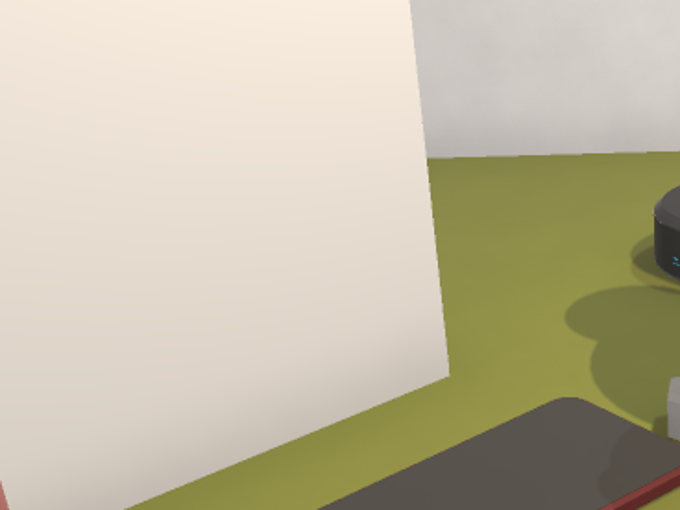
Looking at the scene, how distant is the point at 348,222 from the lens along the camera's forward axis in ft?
1.640

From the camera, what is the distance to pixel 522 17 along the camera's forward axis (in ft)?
2.674

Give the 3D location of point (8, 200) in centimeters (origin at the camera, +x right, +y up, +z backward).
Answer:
(-11.7, 1.9, -42.4)

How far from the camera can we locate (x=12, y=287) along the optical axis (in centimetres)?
43.2

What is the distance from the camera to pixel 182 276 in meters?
0.466

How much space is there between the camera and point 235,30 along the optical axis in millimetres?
453

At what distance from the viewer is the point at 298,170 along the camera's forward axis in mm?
482

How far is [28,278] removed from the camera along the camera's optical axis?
1.425 feet

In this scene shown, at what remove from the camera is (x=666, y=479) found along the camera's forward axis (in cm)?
43.2

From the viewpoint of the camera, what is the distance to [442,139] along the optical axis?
2.844ft
